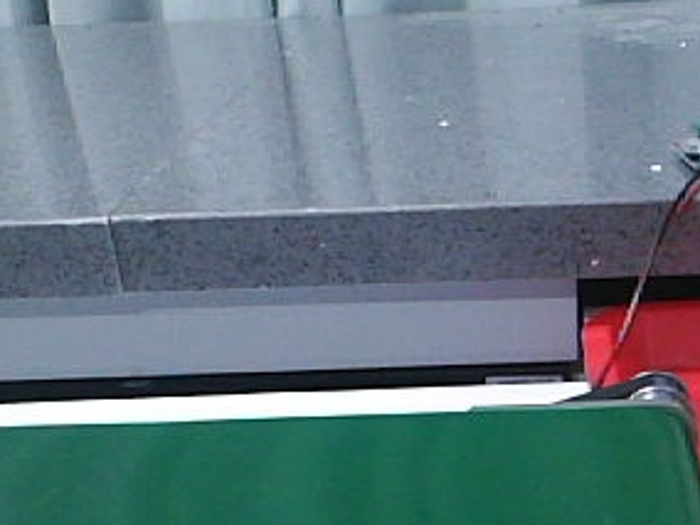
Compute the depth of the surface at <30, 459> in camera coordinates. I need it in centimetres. 42.4 centimetres from the camera.
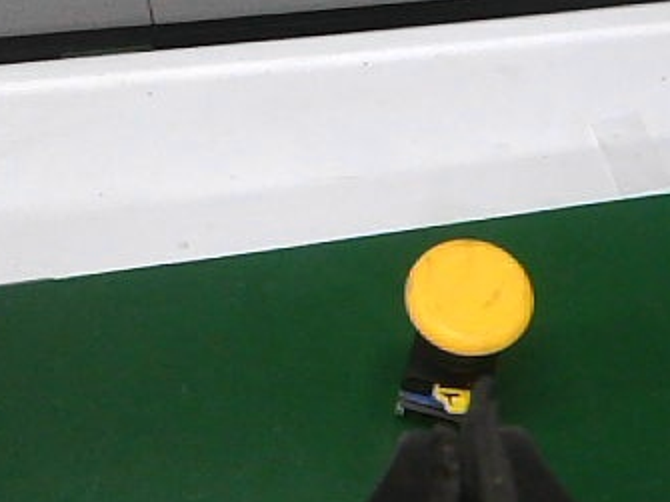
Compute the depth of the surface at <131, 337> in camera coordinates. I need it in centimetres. 36.0 centimetres from the camera.
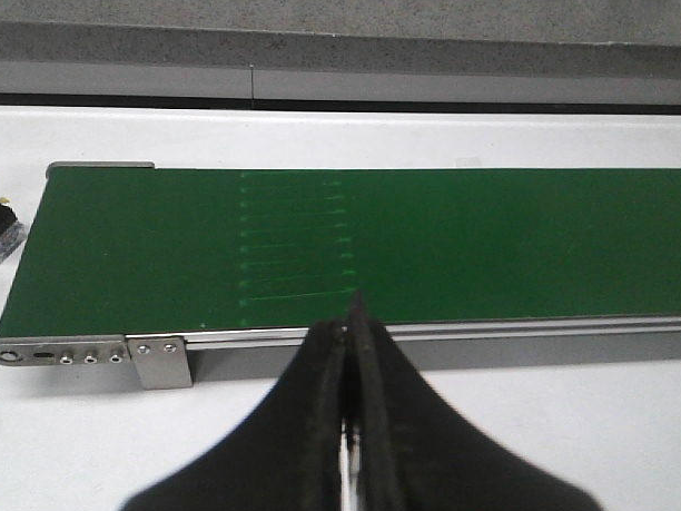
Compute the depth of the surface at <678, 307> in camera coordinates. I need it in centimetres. 39.7 centimetres from the camera.
